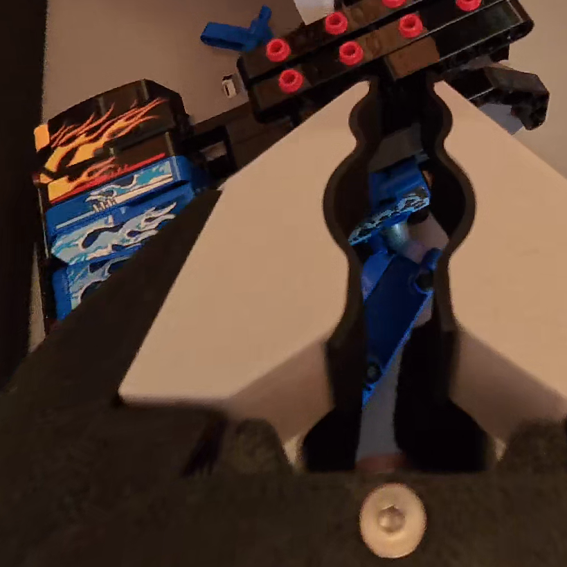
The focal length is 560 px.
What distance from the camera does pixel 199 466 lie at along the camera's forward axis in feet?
0.226

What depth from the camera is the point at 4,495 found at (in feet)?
0.225

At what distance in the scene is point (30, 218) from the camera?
23.6 centimetres

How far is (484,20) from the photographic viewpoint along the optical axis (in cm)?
11.6

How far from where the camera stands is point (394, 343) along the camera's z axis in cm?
18.4

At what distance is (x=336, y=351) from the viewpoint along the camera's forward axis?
75 millimetres

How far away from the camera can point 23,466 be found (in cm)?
7.0
